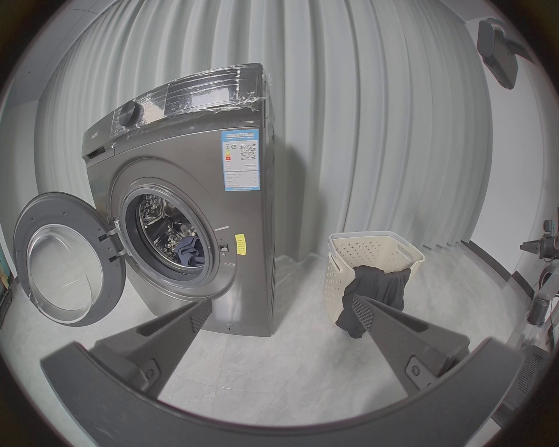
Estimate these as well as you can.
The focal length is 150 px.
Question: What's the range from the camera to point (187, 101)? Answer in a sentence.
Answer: I'd estimate 19.8 cm.

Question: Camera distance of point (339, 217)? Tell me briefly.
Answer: 86.3 cm from the camera.

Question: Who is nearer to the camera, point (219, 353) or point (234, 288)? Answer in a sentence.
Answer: That's point (234, 288).

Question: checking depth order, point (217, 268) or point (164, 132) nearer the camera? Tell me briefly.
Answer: Looks like point (164, 132).

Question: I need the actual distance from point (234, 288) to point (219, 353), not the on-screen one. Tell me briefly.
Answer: Roughly 35.8 cm.

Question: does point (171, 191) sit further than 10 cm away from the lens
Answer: yep

